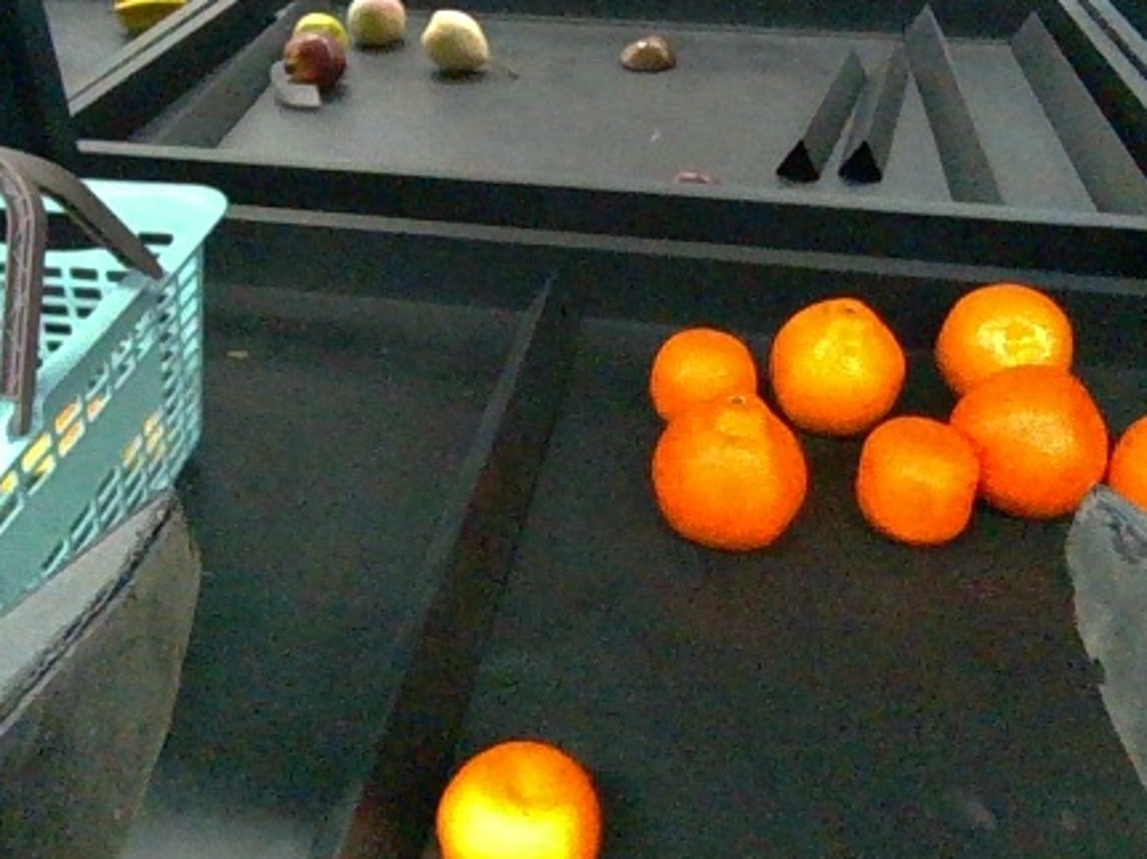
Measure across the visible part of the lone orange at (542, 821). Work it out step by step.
True size ≈ 7.4 cm
Opposite edges: (437, 821), (602, 821)
Size in pixels = 602 - 437 = 165 px
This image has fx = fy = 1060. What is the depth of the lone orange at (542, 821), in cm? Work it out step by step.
Depth = focal length × true size / size in pixels = 1060 × 7.4 / 165 = 47.5 cm
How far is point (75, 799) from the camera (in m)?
0.08
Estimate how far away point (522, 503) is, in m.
0.70
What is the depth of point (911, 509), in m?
0.65
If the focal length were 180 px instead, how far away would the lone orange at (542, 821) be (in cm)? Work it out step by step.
Depth = focal length × true size / size in pixels = 180 × 7.4 / 165 = 8.1 cm
